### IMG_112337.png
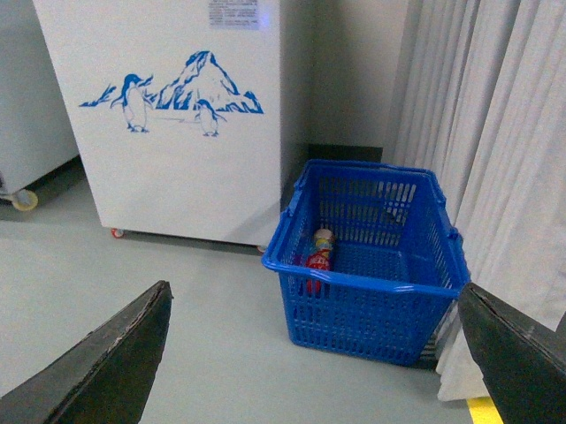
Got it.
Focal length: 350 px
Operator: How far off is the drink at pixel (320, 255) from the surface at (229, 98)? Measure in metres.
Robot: The surface at (229, 98) and the drink at pixel (320, 255) sit about 0.425 meters from each other.
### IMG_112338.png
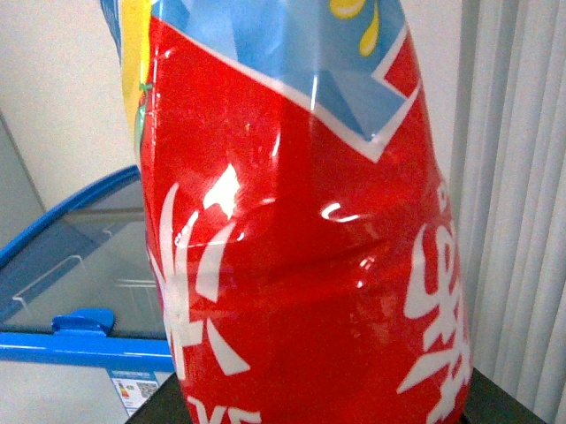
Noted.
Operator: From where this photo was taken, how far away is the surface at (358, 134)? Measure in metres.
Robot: The camera depth at the surface at (358, 134) is 0.062 meters.
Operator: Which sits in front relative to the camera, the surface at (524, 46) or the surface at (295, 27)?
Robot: Depth-wise, of the surface at (524, 46) and the surface at (295, 27), the nearer is the surface at (295, 27).
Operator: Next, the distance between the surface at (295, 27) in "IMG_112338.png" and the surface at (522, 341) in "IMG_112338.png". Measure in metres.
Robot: The distance separating the surface at (295, 27) in "IMG_112338.png" and the surface at (522, 341) in "IMG_112338.png" is roughly 0.654 meters.
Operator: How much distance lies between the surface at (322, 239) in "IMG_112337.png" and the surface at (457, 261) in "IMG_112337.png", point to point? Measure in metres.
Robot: The distance of the surface at (322, 239) in "IMG_112337.png" from the surface at (457, 261) in "IMG_112337.png" is about 0.391 meters.
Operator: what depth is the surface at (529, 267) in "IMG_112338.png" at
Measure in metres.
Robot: The distance between the lens and the surface at (529, 267) in "IMG_112338.png" is 0.494 meters.
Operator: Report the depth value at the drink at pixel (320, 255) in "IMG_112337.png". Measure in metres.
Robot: Along the camera's viewing axis, the drink at pixel (320, 255) in "IMG_112337.png" is 0.881 meters out.
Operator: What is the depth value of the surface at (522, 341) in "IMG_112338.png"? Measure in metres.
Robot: By my estimate, the surface at (522, 341) in "IMG_112338.png" is 0.545 meters from the camera.
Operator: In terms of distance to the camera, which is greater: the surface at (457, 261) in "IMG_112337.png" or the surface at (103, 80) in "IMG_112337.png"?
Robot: Of the surface at (457, 261) in "IMG_112337.png" and the surface at (103, 80) in "IMG_112337.png", the camera is farther from the surface at (103, 80) in "IMG_112337.png".
